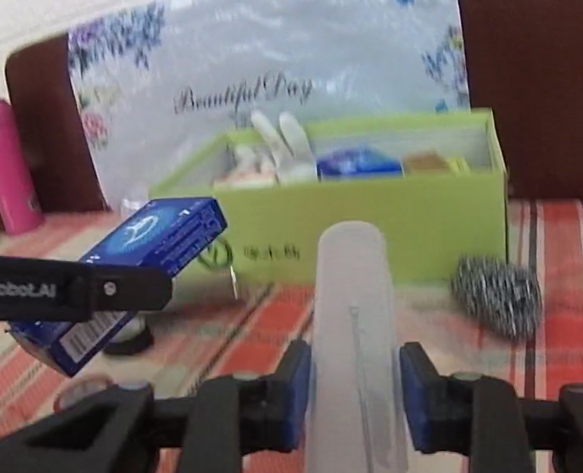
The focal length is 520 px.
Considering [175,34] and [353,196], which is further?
[175,34]

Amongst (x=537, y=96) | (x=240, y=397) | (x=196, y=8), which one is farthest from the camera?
(x=196, y=8)

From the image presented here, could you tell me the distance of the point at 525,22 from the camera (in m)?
0.408

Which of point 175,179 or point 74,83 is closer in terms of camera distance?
point 175,179

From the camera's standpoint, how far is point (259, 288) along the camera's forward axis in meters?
0.422

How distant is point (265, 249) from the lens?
1.327 feet

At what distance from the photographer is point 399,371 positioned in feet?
0.409

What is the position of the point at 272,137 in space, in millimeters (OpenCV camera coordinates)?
(-20, -98, 511)

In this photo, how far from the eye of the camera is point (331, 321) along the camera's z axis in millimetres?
143

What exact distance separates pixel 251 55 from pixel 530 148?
0.982 feet

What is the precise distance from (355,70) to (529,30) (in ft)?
0.567

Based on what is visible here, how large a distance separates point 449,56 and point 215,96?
255 millimetres

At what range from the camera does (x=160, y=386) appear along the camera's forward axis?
33.0 centimetres

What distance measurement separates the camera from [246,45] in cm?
51.8

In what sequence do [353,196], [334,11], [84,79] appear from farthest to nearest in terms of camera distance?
[84,79] → [334,11] → [353,196]

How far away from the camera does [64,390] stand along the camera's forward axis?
13.36 inches

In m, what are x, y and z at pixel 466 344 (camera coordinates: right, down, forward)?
(0.110, 0.069, 0.313)

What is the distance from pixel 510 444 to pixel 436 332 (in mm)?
270

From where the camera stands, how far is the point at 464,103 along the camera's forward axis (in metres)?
0.463

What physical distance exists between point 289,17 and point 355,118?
12.4 centimetres

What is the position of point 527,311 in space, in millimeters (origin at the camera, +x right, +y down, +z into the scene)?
(145, 47, 296)

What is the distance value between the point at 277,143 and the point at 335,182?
169 mm

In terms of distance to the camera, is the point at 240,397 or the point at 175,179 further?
the point at 175,179
